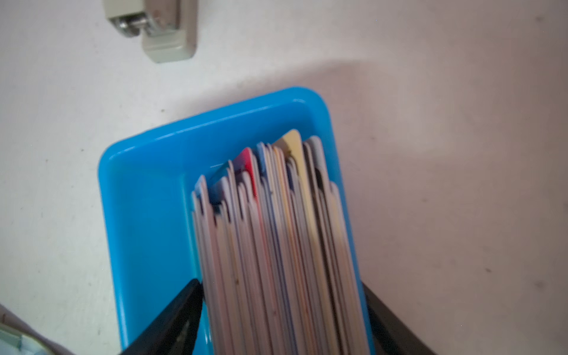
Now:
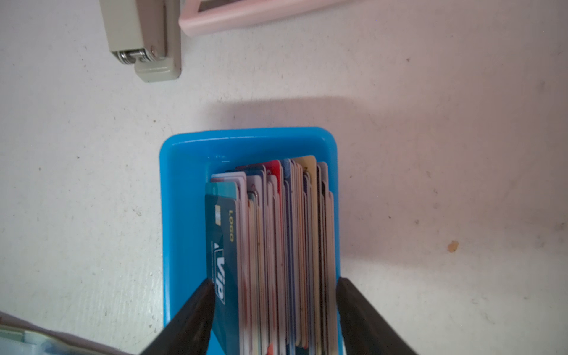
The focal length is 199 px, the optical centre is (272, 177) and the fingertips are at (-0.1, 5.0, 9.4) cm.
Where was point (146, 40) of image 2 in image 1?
[150, 4]
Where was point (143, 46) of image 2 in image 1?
[143, 9]
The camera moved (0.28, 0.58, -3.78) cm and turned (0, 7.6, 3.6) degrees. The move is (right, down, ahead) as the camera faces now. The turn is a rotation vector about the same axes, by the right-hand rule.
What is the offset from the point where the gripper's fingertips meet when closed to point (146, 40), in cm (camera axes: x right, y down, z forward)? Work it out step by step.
Same point in image 1: (150, 4)
Lens distortion: small
With the camera's turn undone = (150, 4) rotated by (0, -7.6, -3.6) degrees = (98, -4)
Parallax in x = 98 − 146 = -48 px
Pixels from centre = 98 − 272 = -174 px
Depth = (focal length × move right − pixels from centre × move ahead) ÷ parallax = (199 × 0.28 − (-174) × (-3.78)) ÷ (-48) = (55.72 − 657.72) ÷ (-48) = -602 ÷ (-48) = 12.5 cm
Right of the camera ≈ -7.9 cm
Down from the camera ≈ -8.1 cm
Offset = (right, down, depth) − fingertips = (-7.9, -8.1, 12.5) − (-0.1, 5.0, 9.4) = (-7.8, -13.1, 3.1) cm
Is that point where the fingertips would close? no
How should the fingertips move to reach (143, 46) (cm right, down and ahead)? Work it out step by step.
Same point in image 1: (143, 9)
Lens distortion: small
With the camera's turn undone = (143, 9) rotated by (0, -7.6, -3.6) degrees = (90, 1)
Parallax in x = 90 − 143 = -53 px
Pixels from centre = 90 − 272 = -182 px
Depth = (focal length × move right − pixels from centre × move ahead) ÷ parallax = (199 × 0.28 − (-182) × (-3.78)) ÷ (-53) = (55.72 − 687.96) ÷ (-53) = -632.24 ÷ (-53) = 11.9 cm
Right of the camera ≈ -7.7 cm
Down from the camera ≈ -7.3 cm
Offset = (right, down, depth) − fingertips = (-7.7, -7.3, 11.9) − (-0.1, 5.0, 9.4) = (-7.6, -12.3, 2.5) cm
Is that point where the fingertips would close? no
